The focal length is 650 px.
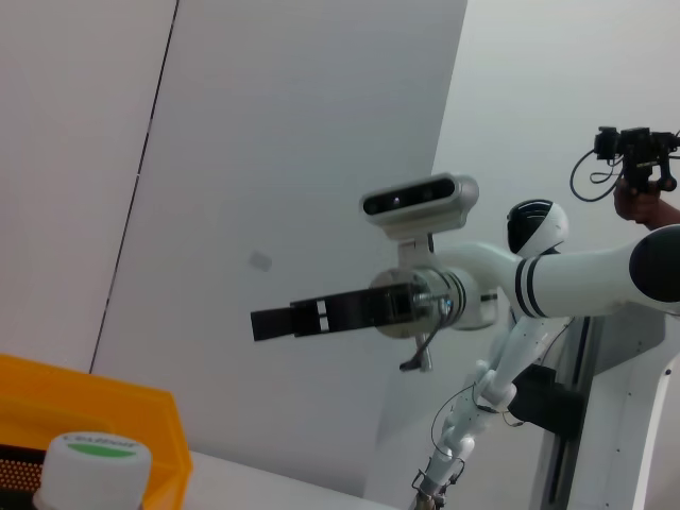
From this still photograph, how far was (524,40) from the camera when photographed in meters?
2.256

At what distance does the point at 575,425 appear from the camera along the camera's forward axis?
1.872 m

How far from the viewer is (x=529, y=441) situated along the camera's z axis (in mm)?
2402

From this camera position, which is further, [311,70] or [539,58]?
[539,58]

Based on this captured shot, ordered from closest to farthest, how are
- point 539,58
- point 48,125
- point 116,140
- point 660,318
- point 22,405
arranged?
point 22,405 → point 48,125 → point 116,140 → point 660,318 → point 539,58

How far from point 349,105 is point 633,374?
4.416 feet

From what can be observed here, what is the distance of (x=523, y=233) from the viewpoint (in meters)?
2.064

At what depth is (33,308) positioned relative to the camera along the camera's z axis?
71.7cm

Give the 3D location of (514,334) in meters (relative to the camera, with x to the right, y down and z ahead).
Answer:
(0.515, 0.216, 1.842)

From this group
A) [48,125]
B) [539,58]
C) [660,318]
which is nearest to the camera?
[48,125]

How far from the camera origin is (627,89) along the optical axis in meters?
2.279

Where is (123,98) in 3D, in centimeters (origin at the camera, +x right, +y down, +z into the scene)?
(-25.8, -19.7, 80.3)

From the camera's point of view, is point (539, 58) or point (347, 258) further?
point (539, 58)

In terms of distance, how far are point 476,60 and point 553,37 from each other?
26.8cm

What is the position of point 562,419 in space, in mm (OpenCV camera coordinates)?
(661, 465, 1881)

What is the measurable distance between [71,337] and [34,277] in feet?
0.429

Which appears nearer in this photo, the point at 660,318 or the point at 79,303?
the point at 79,303

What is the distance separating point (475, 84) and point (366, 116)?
1533 mm

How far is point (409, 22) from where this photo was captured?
2.866 feet

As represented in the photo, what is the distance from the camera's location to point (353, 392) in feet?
2.793

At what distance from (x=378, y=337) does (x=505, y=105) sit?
5.406 ft

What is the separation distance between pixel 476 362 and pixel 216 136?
1661 mm

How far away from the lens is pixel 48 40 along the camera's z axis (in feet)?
2.101
